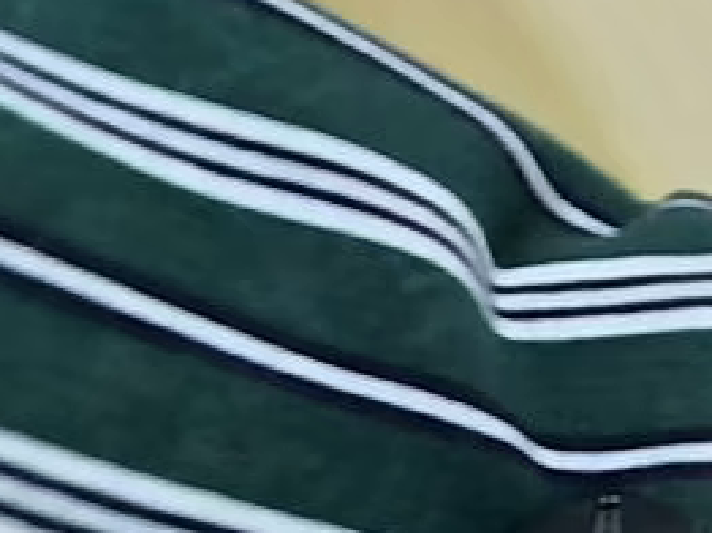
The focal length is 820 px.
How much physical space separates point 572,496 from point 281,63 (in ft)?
0.224

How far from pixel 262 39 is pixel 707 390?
0.248ft

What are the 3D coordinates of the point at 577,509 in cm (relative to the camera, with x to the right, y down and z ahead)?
(2.4, 2.7, 8.8)

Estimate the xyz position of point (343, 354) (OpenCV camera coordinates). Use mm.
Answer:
(-2, 10, 101)

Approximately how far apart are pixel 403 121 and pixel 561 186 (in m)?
0.025

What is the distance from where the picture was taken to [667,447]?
0.338 feet

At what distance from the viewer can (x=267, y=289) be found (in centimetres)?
10.3

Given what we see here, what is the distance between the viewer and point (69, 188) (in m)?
0.104

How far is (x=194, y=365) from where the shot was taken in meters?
0.096

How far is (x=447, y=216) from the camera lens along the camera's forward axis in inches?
4.54

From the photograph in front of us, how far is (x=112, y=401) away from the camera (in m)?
0.091

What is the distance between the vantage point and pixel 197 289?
10.1cm

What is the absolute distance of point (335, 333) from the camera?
102mm

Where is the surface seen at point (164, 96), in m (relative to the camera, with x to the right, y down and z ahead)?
(-0.022, -0.019, 0.115)

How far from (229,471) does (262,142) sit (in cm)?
4.4

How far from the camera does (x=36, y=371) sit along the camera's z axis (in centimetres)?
9.1

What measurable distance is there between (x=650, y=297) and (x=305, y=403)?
2.07 inches
